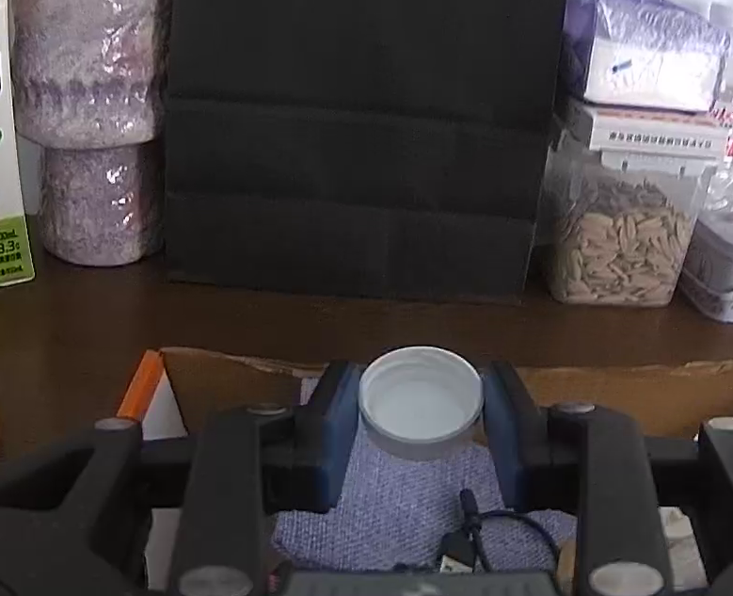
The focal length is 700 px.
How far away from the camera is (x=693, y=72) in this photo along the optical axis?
0.401 m

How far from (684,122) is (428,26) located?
17.3cm

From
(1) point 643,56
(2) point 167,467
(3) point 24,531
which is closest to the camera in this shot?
(3) point 24,531

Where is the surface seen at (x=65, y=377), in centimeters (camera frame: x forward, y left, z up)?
(37.5, 17.2, -4.9)

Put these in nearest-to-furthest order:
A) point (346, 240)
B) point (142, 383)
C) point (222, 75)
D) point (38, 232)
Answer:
point (142, 383) → point (222, 75) → point (346, 240) → point (38, 232)

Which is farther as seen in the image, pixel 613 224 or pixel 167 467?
pixel 613 224

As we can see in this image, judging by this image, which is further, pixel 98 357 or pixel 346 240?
pixel 346 240

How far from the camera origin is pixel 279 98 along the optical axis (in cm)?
43.8

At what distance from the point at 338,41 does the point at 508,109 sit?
11.7cm

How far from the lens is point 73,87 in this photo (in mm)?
418

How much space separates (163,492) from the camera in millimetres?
100

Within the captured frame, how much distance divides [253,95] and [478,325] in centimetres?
21.1

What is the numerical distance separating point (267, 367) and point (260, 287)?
0.211 meters

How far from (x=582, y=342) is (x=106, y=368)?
30.1cm

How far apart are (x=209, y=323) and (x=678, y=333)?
0.321 m

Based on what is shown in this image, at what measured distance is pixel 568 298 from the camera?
1.611ft

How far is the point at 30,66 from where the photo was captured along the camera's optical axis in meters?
0.413

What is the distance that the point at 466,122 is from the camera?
17.19 inches

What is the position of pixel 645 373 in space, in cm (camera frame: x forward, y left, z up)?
(29.2, -12.1, -3.6)

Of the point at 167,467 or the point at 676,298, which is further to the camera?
the point at 676,298

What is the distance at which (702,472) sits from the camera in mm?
91

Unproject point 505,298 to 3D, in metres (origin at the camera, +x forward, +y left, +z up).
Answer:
(0.488, -0.097, -0.001)

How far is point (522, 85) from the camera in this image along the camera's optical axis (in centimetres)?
42.1
